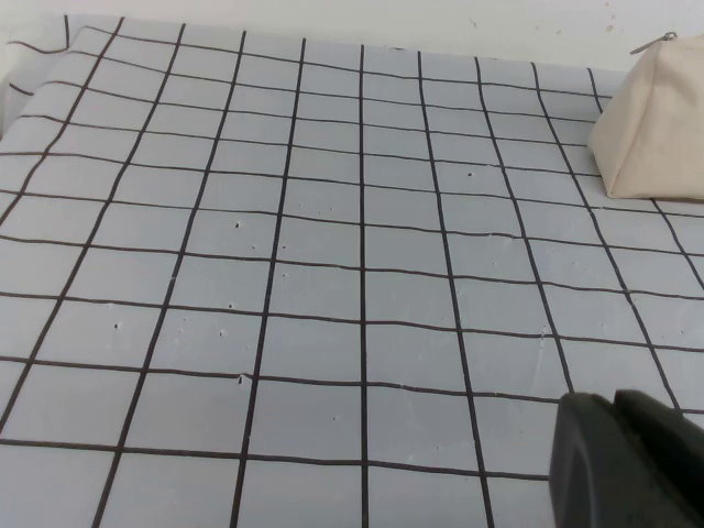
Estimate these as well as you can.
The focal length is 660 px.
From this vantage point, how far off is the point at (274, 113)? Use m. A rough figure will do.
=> 0.55 m.
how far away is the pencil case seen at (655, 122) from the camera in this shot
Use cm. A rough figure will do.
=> 48 cm.
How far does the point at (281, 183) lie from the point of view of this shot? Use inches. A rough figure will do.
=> 19 in.
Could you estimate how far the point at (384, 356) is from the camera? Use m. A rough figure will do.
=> 0.38 m.
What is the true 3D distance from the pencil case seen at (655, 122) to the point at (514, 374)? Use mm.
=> 232 mm.
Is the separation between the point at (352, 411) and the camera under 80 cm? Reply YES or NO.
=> YES.
